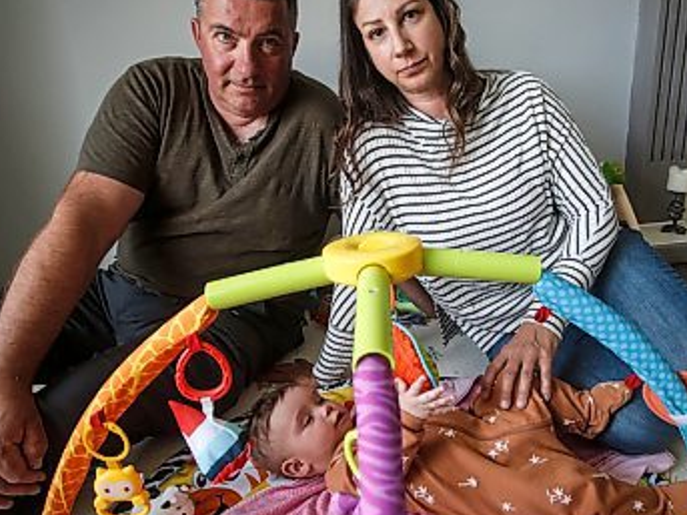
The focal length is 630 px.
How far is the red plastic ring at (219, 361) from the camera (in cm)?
71.2
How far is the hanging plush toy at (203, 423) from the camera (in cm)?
78.1
